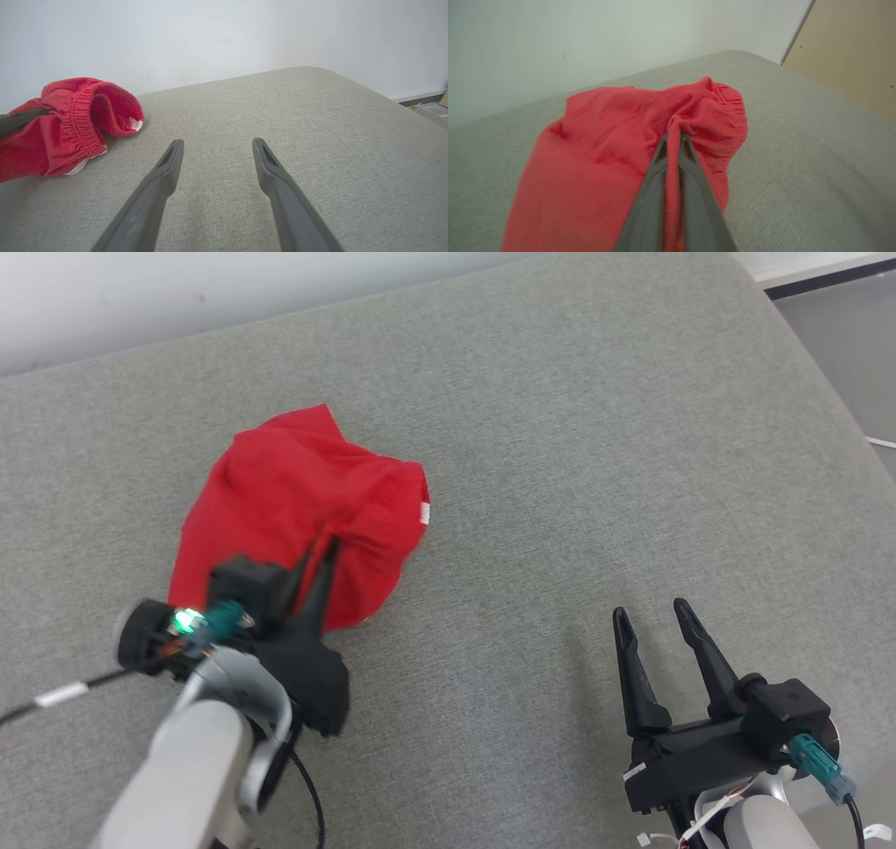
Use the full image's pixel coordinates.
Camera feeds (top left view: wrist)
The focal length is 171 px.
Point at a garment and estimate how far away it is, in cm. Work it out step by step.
Position in the image: (66, 122)
Edge pixels: (39, 97), (84, 164)
Size in pixels = √((84 - 39)² + (164 - 97)²) = 81 px
Physical size ≈ 8.8 cm
Depth = focal length · physical size / size in pixels = 171 · 8.8 / 81 = 18.6 cm
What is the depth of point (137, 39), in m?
0.486
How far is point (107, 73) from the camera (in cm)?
52.4
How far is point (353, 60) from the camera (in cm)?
60.0
